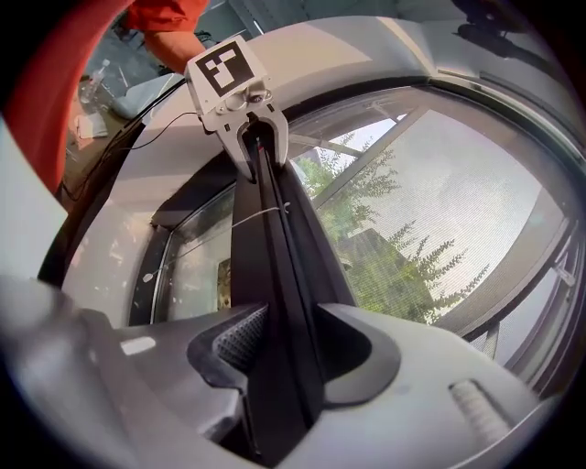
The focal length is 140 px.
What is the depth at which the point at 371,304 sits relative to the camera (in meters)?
0.362

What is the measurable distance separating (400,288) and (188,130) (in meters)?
0.763

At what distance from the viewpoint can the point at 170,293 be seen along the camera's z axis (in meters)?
0.498

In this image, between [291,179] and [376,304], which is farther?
[376,304]

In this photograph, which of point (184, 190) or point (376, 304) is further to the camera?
point (184, 190)

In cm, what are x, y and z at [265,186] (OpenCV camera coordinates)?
(-3.1, -5.7, 15.8)

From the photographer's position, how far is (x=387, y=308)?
32.5 cm

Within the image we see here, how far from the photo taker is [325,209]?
60.5 centimetres

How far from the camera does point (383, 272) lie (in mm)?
367

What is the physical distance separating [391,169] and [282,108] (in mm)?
428

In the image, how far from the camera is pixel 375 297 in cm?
35.9

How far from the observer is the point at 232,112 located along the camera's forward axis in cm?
14.2

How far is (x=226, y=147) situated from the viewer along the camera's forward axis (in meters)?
0.169

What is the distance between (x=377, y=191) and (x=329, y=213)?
0.702ft

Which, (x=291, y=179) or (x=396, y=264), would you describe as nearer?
(x=291, y=179)

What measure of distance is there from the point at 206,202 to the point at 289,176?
1.813 ft

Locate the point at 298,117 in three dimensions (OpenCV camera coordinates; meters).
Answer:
(0.018, -0.357, 0.350)
